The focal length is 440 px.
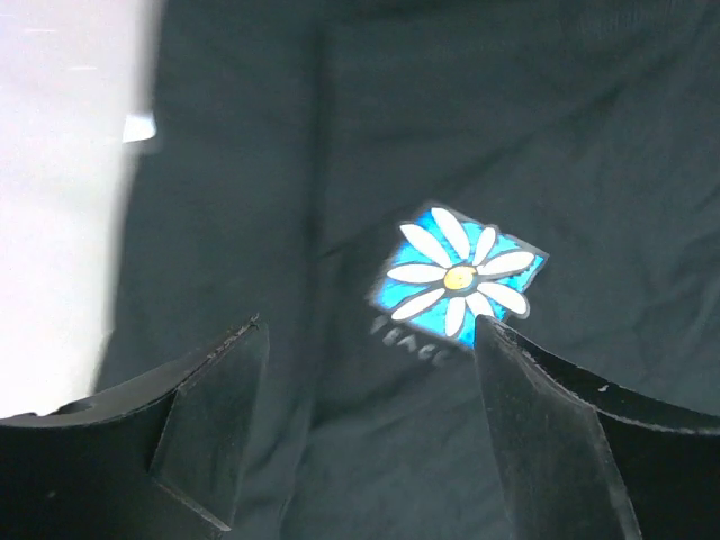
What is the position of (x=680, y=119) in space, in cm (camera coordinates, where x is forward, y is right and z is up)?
(21.5, 15.5, 7.5)

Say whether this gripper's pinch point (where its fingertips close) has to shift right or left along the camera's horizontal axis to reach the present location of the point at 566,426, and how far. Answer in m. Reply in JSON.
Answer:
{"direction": "right", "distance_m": 0.036}

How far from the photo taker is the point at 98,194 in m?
0.253

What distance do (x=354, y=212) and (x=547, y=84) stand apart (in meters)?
0.116

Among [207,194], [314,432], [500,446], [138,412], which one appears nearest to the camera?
[138,412]

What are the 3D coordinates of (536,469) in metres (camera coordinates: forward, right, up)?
(0.094, 0.037, -0.043)

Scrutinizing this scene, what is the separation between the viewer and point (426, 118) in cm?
22.5

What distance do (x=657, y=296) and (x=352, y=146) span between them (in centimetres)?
18.6

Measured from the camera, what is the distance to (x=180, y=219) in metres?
0.251

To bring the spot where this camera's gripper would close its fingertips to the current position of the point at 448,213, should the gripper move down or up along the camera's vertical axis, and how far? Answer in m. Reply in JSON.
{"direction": "up", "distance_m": 0.050}

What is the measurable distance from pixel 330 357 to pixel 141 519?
19.6 cm

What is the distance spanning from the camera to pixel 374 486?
293mm

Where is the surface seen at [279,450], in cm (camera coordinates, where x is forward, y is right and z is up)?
(29.0, -5.7, -11.9)

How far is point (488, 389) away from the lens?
0.132m

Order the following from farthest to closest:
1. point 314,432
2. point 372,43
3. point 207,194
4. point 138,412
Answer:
point 314,432 → point 207,194 → point 372,43 → point 138,412

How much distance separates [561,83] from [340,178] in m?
0.120

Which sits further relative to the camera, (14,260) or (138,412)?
(14,260)

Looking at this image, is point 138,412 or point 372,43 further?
point 372,43

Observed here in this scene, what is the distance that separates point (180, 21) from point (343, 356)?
201 mm

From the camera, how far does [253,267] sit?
25.5 centimetres

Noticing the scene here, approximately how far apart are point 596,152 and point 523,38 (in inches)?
2.65

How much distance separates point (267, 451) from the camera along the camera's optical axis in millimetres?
291

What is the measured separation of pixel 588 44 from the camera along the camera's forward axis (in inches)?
8.23

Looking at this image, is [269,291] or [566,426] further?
[269,291]

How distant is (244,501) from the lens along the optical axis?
0.305 m

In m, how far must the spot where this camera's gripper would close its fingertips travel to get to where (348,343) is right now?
0.118

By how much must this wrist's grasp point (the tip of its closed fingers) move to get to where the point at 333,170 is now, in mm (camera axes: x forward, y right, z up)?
(86, -18, 73)
